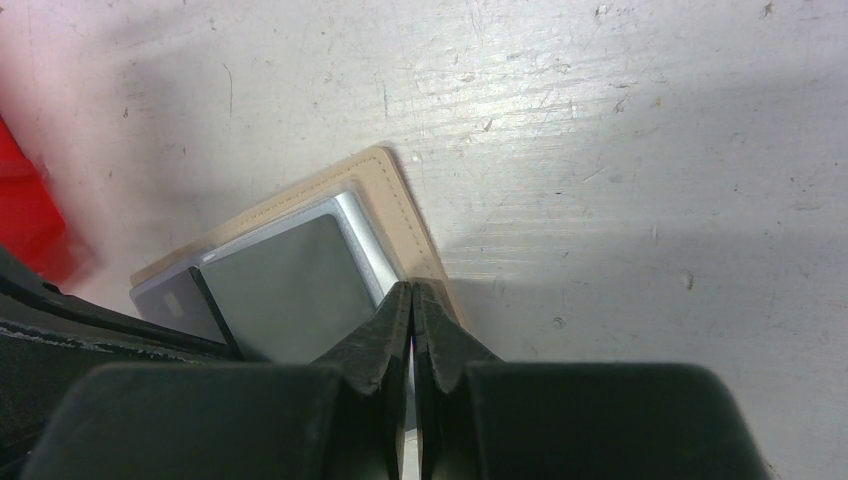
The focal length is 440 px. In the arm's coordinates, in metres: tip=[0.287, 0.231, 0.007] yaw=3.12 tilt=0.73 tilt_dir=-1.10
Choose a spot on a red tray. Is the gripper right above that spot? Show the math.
Red tray: at (25, 214)
Where the gripper would land: (417, 287)
Gap right in the image ≈ -0.220 m
Gap up in the image ≈ 0.010 m
Image right, in the arm's axes = (cos(yaw), sin(yaw)) = (cos(3.12), sin(3.12)) = (-1.000, 0.022)
Image up, in the arm's axes = (-sin(yaw), cos(yaw)) = (-0.022, -1.000)
Move = gap right · image right + gap up · image up = -0.220 · (-1.000, 0.022) + 0.010 · (-0.022, -1.000) = (0.220, -0.015) m
Target = tip + move = (0.287, 0.231) + (0.220, -0.015) = (0.507, 0.216) m
Length of the move = √(0.220² + (-0.015)²) = 0.221 m
Lined up (within 0.02 m)? 0.221 ≥ 0.02, so no
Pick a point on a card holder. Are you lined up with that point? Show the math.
Card holder: at (395, 199)
Where the gripper would land: (417, 287)
Gap right in the image ≈ -0.008 m
Gap up in the image ≈ 0.031 m
Image right, in the arm's axes = (cos(yaw), sin(yaw)) = (cos(3.12), sin(3.12)) = (-1.000, 0.022)
Image up, in the arm's axes = (-sin(yaw), cos(yaw)) = (-0.022, -1.000)
Move = gap right · image right + gap up · image up = -0.008 · (-1.000, 0.022) + 0.031 · (-0.022, -1.000) = (0.007, -0.031) m
Target = tip + move = (0.287, 0.231) + (0.007, -0.031) = (0.294, 0.200) m
Length of the move = √(0.007² + (-0.031)²) = 0.032 m
Lined up (within 0.02 m)? 0.032 ≥ 0.02, so no
